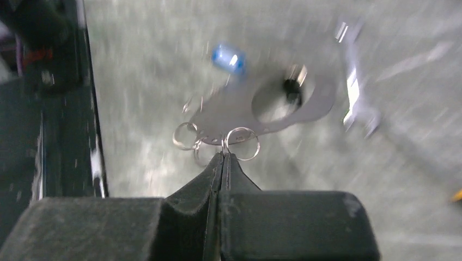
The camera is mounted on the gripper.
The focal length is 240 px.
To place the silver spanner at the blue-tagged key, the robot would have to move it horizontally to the left in the image.
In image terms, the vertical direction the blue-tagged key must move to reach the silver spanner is down.
